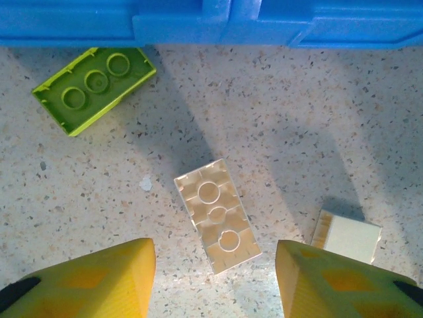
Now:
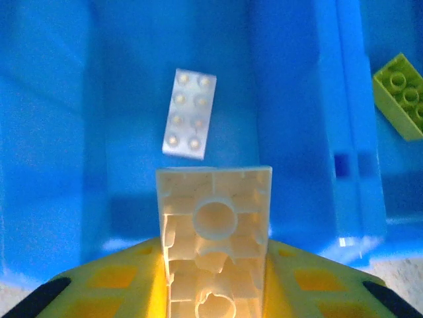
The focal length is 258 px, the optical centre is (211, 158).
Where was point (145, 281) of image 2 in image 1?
on the gripper
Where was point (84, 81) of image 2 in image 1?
out of view
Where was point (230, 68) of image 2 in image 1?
out of view
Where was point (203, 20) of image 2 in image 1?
out of view
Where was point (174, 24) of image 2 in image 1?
out of view
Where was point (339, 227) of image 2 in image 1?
out of view
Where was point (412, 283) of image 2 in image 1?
[366, 115]
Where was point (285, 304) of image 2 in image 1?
on the gripper
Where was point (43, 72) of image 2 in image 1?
out of view
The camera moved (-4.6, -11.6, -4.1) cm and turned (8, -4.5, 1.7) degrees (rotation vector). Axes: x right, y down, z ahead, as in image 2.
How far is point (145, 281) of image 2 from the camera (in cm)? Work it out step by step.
Same point in image 1: it moves with the camera, so can't triangulate
Estimated depth: about 6.3 cm
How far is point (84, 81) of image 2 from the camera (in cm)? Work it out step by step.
Same point in image 1: out of view, so can't triangulate
Estimated depth: about 17.9 cm
